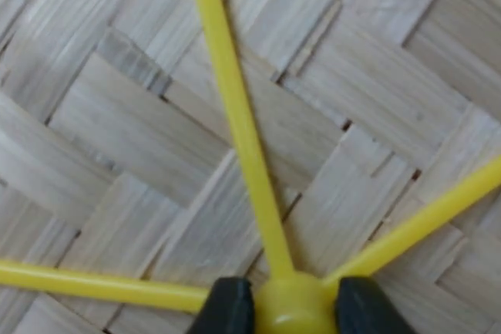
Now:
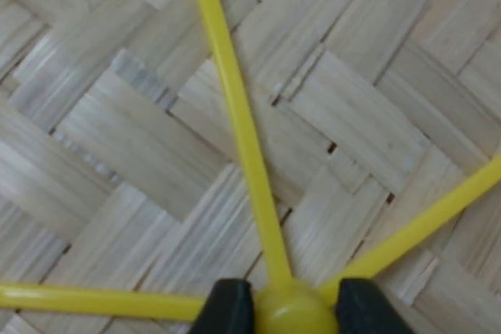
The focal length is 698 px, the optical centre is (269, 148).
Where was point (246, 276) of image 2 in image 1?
moved
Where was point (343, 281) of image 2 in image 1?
on the gripper
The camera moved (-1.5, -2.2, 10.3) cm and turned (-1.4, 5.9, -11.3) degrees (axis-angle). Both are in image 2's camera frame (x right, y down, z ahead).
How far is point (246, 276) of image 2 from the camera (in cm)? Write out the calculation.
Same point in image 1: it moved, so can't triangulate
Depth by eye ≈ 11.7 cm
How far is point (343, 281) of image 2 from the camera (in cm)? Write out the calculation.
Same point in image 1: it moves with the camera, so can't triangulate
Depth by eye ≈ 11.2 cm
